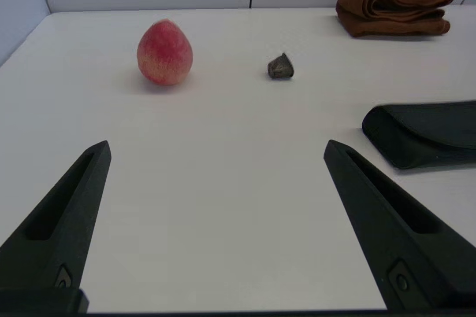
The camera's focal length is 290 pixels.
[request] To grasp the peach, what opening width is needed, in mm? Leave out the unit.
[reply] 71
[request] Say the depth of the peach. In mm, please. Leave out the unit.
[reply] 353
